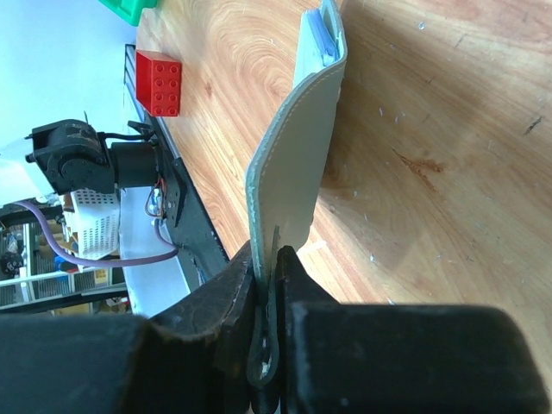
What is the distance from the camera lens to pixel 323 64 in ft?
0.57

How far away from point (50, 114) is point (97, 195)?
23.6 centimetres

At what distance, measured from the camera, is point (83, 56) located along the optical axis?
67.1 centimetres

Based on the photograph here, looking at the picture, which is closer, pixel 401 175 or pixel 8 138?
pixel 401 175

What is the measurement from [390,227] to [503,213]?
55 millimetres

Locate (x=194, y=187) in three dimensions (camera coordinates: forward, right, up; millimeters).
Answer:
(438, -95, 23)

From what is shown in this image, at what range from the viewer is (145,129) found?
0.56 m

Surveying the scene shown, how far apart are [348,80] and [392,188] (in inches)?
2.51

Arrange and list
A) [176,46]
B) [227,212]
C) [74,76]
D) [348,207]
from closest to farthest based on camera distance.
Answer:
[348,207] → [227,212] → [176,46] → [74,76]

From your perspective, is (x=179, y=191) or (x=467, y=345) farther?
(x=179, y=191)

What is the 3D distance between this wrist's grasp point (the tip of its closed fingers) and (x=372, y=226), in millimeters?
67

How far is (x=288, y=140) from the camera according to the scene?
12.4cm

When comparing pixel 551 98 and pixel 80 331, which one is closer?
pixel 80 331

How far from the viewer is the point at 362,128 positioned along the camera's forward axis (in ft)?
0.62

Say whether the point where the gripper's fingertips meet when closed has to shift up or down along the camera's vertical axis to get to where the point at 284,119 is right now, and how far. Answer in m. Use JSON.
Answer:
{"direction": "up", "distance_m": 0.045}

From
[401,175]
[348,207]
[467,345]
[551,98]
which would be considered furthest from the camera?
[348,207]

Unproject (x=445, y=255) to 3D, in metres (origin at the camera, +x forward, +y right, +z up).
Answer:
(0.155, 0.072, -0.021)

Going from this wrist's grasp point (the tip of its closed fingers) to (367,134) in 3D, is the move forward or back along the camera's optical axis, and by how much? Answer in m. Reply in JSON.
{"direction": "forward", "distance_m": 0.038}

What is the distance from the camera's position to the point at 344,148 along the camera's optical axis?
0.20 meters

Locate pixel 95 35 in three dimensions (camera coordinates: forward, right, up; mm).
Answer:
(656, -320, 303)

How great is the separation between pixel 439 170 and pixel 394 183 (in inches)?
0.99

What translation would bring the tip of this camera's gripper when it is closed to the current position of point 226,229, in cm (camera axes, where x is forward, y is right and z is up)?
(21.2, -4.5, -0.5)

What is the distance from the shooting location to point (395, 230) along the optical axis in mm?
178

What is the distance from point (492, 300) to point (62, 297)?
4.59 m

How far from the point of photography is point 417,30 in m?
0.16

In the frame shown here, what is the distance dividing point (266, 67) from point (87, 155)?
0.28 metres

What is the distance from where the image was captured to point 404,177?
0.17 metres
